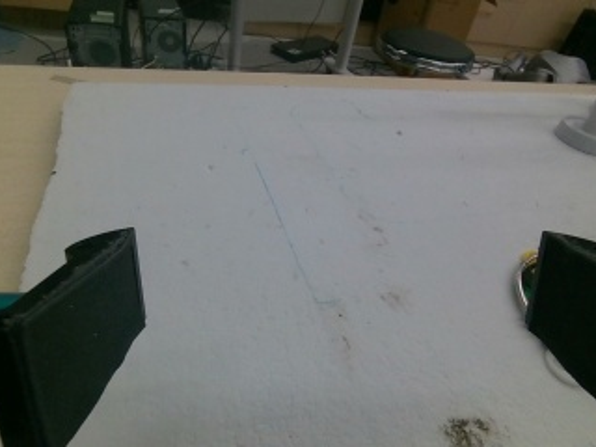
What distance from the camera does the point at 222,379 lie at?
17.3 centimetres

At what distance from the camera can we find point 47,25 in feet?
6.812

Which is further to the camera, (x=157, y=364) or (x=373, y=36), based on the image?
(x=373, y=36)

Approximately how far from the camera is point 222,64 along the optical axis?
74.73 inches

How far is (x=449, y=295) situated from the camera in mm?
231

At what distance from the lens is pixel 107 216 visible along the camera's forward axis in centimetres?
23.4

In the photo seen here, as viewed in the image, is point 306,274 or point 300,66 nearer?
point 306,274

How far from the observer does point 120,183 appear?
0.258 metres

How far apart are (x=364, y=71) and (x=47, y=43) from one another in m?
1.612

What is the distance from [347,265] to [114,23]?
138.4 centimetres

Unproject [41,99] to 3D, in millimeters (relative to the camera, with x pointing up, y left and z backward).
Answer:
(110, 227, -354)

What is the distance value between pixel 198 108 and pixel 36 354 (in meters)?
0.315

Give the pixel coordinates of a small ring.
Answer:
(522, 284)

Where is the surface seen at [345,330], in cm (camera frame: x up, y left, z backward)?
(-5.3, -2.4, -20.2)

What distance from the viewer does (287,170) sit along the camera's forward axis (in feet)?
0.977

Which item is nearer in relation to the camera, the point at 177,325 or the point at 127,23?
the point at 177,325

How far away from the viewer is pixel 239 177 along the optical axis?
28.2 cm

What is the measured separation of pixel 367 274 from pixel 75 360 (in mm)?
185
